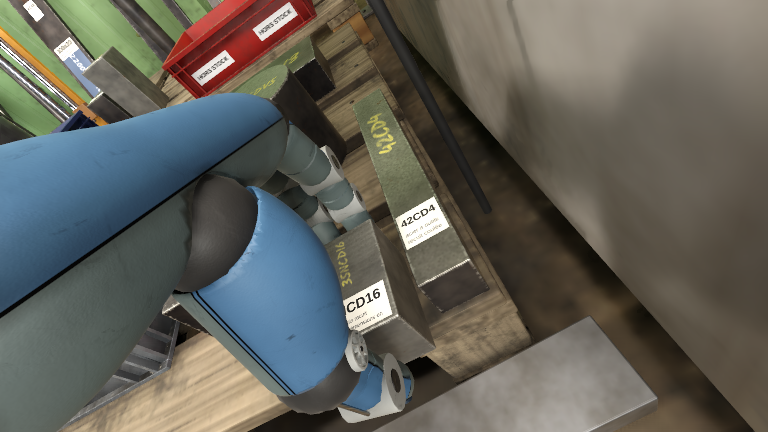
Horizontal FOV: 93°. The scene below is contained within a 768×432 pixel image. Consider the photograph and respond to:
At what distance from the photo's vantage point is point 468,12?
0.245m

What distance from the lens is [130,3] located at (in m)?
1.147

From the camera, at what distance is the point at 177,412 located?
349 mm

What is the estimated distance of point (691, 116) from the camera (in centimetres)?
10.6

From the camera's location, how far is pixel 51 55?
1.537 m

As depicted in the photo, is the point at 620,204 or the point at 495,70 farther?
the point at 495,70

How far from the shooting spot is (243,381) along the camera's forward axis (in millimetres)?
331

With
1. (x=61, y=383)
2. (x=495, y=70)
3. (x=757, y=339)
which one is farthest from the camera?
(x=495, y=70)

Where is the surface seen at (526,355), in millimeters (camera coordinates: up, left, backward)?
(-125, -127, -327)

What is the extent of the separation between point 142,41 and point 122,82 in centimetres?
67.4

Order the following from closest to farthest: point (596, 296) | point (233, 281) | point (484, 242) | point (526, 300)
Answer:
point (233, 281) → point (596, 296) → point (526, 300) → point (484, 242)

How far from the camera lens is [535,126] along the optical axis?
0.800 ft

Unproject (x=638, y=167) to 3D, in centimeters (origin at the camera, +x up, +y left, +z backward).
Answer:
(2.0, -10.3, -14.9)

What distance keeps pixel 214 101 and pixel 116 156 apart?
6.2 centimetres

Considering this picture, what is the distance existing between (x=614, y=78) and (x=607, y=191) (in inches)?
3.08

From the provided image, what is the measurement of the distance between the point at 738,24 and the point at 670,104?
3.6cm

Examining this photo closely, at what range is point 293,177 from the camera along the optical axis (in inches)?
9.18

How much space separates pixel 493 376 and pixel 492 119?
0.240 meters

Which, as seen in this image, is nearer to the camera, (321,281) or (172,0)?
(321,281)

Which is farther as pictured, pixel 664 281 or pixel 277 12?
pixel 277 12

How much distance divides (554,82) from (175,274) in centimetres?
18.0

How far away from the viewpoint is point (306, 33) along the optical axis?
37.00 inches

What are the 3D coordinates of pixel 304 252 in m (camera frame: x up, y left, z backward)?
(-0.012, 0.027, -0.123)
